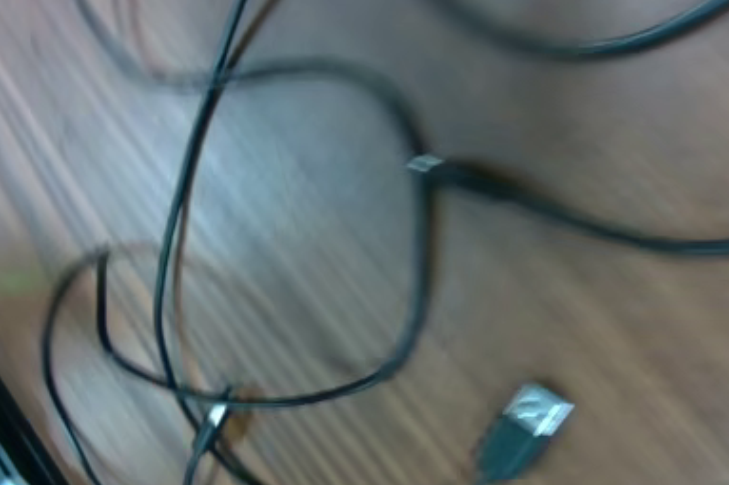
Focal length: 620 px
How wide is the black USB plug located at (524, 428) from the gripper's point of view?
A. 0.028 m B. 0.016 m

B

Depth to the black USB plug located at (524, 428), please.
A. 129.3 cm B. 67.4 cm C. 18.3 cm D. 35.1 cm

C

